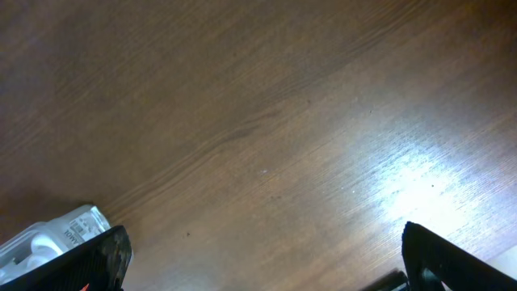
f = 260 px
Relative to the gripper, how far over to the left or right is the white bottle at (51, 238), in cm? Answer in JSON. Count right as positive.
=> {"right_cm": -24}
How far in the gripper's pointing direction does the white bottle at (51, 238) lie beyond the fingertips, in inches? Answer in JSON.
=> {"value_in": 6}
